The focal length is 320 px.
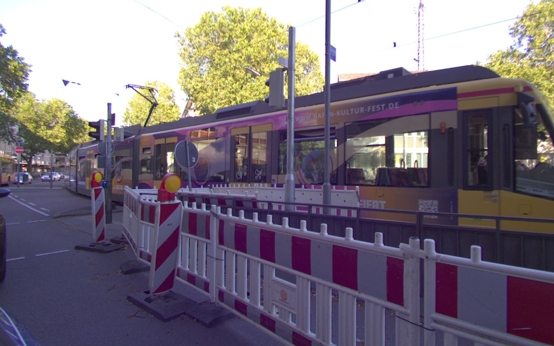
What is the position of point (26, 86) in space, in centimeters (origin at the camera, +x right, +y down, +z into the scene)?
(-2905, -976, 3659)

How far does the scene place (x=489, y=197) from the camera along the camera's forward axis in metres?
5.16

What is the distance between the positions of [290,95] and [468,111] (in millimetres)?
2950

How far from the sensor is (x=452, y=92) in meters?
5.41

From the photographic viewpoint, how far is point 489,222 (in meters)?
5.18

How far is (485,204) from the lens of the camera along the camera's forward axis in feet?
16.9

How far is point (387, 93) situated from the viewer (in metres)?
6.01

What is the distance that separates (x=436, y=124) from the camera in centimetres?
548

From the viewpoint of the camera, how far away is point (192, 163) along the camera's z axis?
7.07 metres

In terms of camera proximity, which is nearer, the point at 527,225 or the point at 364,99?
the point at 527,225

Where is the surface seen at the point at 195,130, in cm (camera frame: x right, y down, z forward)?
(-251, -127, 991)

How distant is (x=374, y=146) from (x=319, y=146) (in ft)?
8.38

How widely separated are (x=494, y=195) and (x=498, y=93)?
1.59 metres

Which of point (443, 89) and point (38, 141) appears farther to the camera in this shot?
point (38, 141)

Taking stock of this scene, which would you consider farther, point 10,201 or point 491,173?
point 10,201

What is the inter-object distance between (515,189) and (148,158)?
10.9 meters

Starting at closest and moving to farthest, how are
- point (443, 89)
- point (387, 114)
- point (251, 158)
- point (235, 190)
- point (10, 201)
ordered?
point (443, 89)
point (387, 114)
point (235, 190)
point (251, 158)
point (10, 201)

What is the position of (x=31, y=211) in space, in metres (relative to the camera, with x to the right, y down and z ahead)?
(-9.32, 1.42, 12.08)

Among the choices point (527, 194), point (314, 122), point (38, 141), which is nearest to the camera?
point (527, 194)

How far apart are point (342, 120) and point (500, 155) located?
11.0 feet

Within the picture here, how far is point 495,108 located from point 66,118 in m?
76.4

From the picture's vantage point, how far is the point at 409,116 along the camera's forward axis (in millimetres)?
5769

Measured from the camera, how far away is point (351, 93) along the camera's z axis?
6631 millimetres
